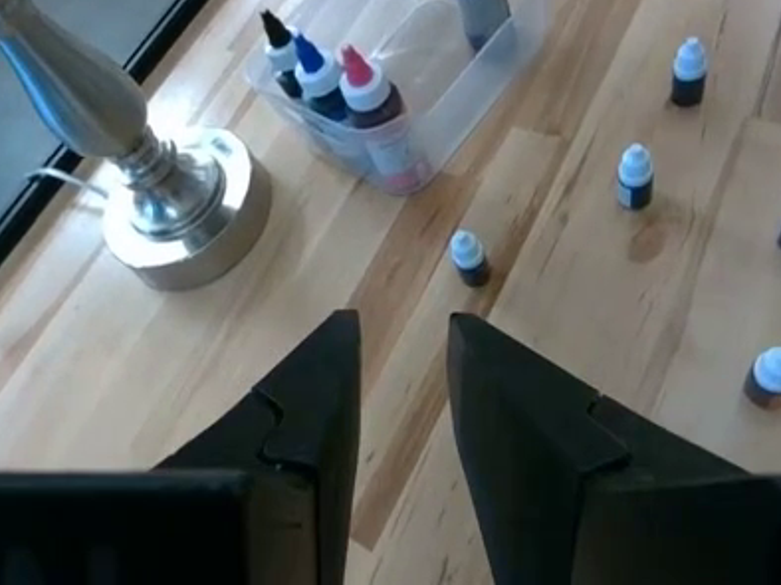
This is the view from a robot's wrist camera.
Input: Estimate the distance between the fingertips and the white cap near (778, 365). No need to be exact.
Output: ~26 centimeters.
